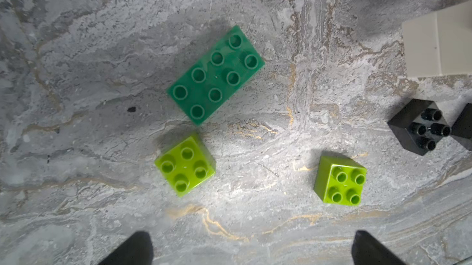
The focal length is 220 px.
Operator: To widen the gap from the dark-green rectangular plastic brick located at (232, 62), which vertical direction should the gripper move in the picture?
Robot: Down
Operator: If the gripper were moved to the right, would it end up farther from the lime brick located at (187, 165)? Yes or no?
Robot: Yes
Operator: Tell me: right or left, which direction moves the gripper away from the dark-green rectangular plastic brick located at (232, 62)?
Robot: Right
